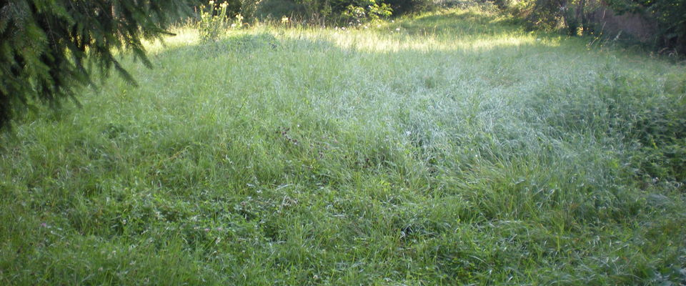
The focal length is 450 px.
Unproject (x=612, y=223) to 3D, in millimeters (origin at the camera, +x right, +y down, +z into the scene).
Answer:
(2013, 601, 3383)

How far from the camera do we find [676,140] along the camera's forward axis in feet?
14.7

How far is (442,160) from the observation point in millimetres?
4293

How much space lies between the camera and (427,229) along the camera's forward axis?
11.0 feet

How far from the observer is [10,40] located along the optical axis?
2254 millimetres

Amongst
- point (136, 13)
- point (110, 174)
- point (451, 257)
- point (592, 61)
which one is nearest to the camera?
point (136, 13)

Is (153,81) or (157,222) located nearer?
(157,222)

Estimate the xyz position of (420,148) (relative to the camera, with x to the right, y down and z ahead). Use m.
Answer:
(0.76, 0.05, 4.45)

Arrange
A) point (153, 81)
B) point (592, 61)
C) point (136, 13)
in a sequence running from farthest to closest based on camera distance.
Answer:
point (592, 61) → point (153, 81) → point (136, 13)

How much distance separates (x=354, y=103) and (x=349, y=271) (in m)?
3.14

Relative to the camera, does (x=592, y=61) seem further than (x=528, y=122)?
Yes

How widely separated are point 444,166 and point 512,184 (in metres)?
0.67

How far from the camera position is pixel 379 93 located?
618 centimetres

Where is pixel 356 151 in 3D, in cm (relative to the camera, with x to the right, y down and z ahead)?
(14, 9, 438)

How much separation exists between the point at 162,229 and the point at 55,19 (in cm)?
149

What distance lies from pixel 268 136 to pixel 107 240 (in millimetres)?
1969

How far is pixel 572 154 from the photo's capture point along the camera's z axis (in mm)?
4164

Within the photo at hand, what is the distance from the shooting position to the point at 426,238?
331 centimetres

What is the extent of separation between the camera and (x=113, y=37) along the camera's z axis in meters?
2.60

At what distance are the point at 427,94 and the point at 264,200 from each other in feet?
10.6

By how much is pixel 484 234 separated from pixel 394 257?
697mm

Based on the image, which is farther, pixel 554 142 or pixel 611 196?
pixel 554 142

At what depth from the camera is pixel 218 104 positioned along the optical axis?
531 centimetres
